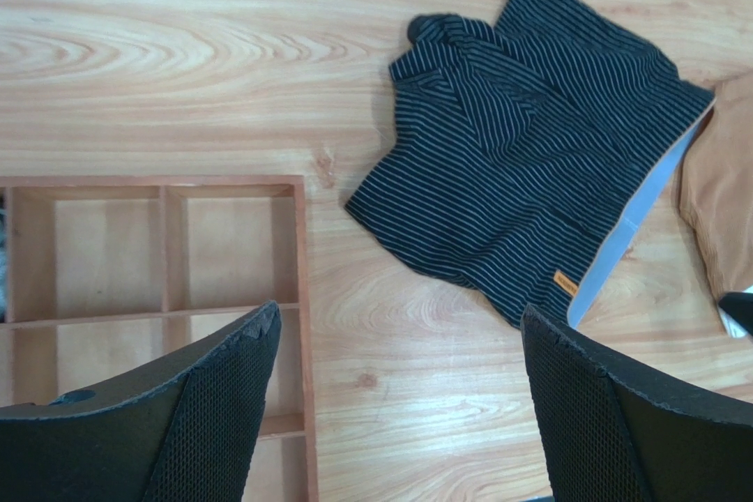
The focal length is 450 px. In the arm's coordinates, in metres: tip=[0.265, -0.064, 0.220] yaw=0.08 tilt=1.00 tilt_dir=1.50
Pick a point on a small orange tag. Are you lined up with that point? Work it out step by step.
Small orange tag: pixel (561, 279)
Where the gripper would land if it went straight down: (341, 308)
Gap right in the picture ≈ 0.189 m
Gap up in the picture ≈ 0.025 m
Picture right, in the arm's axes = (cos(yaw), sin(yaw)) = (cos(0.08), sin(0.08)) = (0.997, 0.080)
Picture up, in the arm's axes = (-sin(yaw), cos(yaw)) = (-0.080, 0.997)
Move = gap right · picture right + gap up · picture up = 0.189 · (0.997, 0.080) + 0.025 · (-0.080, 0.997) = (0.186, 0.040) m
Goal = tip + move = (0.265, -0.064) + (0.186, 0.040) = (0.451, -0.024) m
Length of the move = √(0.186² + 0.040²) = 0.190 m
Lined up (within 0.02 m)? 0.190 ≥ 0.02, so no
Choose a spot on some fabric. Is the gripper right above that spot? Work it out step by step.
Fabric: pixel (546, 103)
Where the gripper would land if it went straight down: (341, 308)
Gap right in the picture ≈ 0.177 m
Gap up in the picture ≈ 0.182 m
Picture right, in the arm's axes = (cos(yaw), sin(yaw)) = (cos(0.08), sin(0.08)) = (0.997, 0.080)
Picture up, in the arm's axes = (-sin(yaw), cos(yaw)) = (-0.080, 0.997)
Move = gap right · picture right + gap up · picture up = 0.177 · (0.997, 0.080) + 0.182 · (-0.080, 0.997) = (0.162, 0.196) m
Goal = tip + move = (0.265, -0.064) + (0.162, 0.196) = (0.427, 0.132) m
Length of the move = √(0.162² + 0.196²) = 0.254 m
Lined up (within 0.02 m)? 0.254 ≥ 0.02, so no
